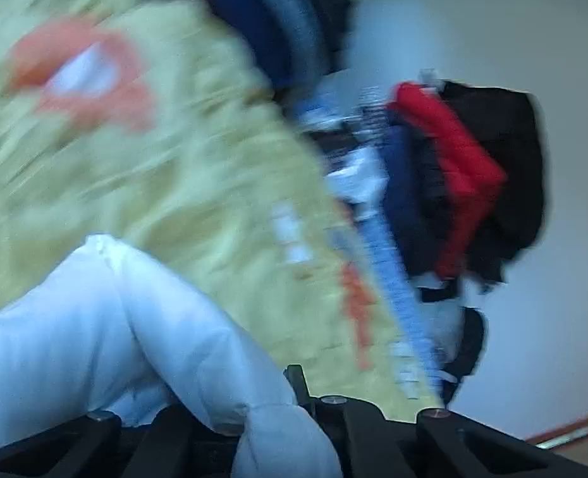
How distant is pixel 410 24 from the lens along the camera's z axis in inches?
87.08

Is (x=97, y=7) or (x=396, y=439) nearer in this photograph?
(x=396, y=439)

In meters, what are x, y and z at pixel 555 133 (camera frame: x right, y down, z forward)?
(1.247, -0.513, 1.982)

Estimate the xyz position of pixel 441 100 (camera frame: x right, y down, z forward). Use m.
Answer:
(0.568, -0.536, 1.719)

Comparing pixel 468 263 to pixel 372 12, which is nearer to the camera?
pixel 468 263

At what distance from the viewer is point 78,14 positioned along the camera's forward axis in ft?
0.807

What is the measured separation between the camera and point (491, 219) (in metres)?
1.624

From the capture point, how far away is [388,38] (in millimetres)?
2245

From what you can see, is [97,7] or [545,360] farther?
[545,360]

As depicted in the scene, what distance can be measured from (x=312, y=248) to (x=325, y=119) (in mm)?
324

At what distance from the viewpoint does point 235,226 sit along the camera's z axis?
0.303 metres

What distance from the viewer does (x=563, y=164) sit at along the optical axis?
77.68 inches

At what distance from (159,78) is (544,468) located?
266mm

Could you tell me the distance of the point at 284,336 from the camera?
327mm

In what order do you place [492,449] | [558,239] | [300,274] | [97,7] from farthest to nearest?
[558,239]
[300,274]
[97,7]
[492,449]

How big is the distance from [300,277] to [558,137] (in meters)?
2.083

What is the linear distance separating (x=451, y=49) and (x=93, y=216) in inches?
91.64

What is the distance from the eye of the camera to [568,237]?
6.444 feet

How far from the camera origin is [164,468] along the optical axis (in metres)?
0.071

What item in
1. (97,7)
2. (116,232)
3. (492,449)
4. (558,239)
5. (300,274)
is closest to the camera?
(492,449)

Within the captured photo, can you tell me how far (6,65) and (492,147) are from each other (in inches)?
63.94

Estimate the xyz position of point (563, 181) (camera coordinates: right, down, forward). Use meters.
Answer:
(1.268, -0.286, 1.973)

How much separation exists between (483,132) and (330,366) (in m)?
1.440
